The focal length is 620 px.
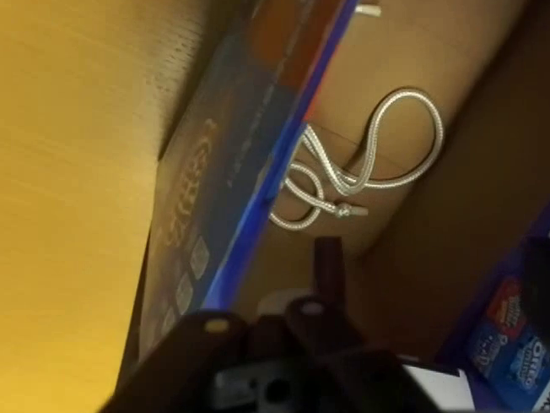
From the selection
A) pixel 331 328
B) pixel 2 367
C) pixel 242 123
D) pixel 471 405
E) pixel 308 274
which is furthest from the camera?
pixel 2 367

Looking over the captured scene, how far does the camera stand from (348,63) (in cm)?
39.4

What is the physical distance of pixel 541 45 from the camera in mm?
352

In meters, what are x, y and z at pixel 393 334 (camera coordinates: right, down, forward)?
(0.071, 0.077, 0.367)

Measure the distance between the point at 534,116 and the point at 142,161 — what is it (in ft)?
0.809

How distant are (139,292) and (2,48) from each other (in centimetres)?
19.3

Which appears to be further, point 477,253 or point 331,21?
point 477,253

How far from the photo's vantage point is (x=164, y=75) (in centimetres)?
39.4

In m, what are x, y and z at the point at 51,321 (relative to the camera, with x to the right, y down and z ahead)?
(-0.160, 0.083, 0.465)

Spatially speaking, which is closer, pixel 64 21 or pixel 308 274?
pixel 64 21

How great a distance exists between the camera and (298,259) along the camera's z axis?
1.456 ft

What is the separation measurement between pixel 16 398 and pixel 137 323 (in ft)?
0.942

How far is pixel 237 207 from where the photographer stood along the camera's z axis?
0.618ft

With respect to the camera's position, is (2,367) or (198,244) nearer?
(198,244)

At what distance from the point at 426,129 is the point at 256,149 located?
0.259 meters

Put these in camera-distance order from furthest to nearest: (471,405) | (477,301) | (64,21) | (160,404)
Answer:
(64,21)
(477,301)
(471,405)
(160,404)

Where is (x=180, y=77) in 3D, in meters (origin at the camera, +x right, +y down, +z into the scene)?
(-0.059, -0.082, 0.394)

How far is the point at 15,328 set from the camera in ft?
1.525

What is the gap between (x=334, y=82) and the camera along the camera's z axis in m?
0.399

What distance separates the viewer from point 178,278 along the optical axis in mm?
216

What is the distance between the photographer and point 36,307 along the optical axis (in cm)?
45.9

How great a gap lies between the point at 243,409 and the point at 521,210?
230mm

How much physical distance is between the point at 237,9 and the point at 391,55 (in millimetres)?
104
